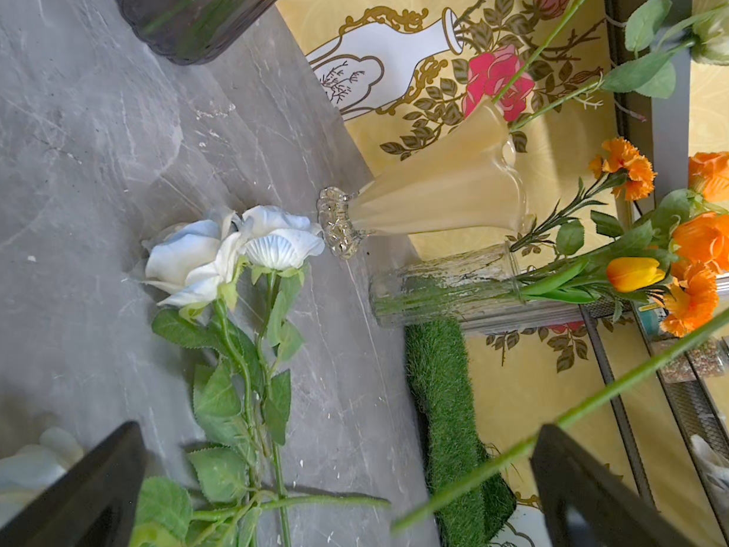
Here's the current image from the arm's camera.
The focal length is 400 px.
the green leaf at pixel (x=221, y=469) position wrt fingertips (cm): left: 7.4, down: 16.8, forward: 10.2
